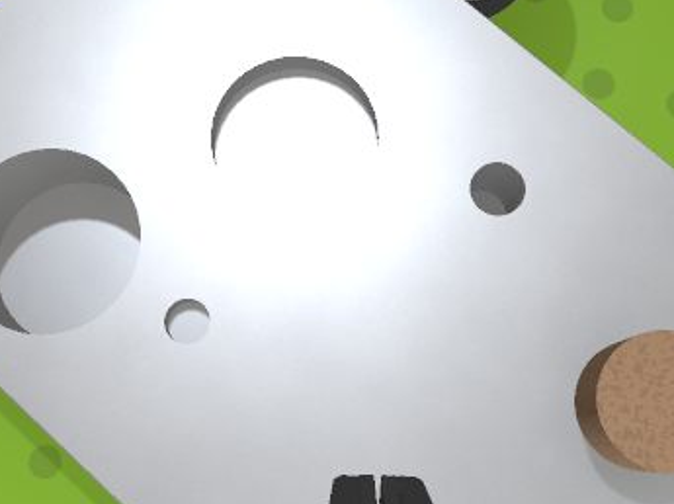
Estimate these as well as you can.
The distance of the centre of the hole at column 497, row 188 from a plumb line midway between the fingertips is 7.6 cm.
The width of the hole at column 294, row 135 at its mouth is 4.2 cm.
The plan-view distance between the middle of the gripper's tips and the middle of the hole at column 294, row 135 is 8.3 cm.
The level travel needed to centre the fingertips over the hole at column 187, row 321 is 5.4 cm.
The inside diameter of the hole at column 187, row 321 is 1.1 cm.
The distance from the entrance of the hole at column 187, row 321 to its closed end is 0.5 cm.
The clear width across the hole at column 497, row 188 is 1.4 cm.
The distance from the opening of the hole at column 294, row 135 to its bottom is 0.8 cm.
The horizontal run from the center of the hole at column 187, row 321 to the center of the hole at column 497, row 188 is 8.3 cm.
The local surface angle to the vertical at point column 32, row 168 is 0°.
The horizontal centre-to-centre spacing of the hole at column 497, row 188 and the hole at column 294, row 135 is 5.2 cm.
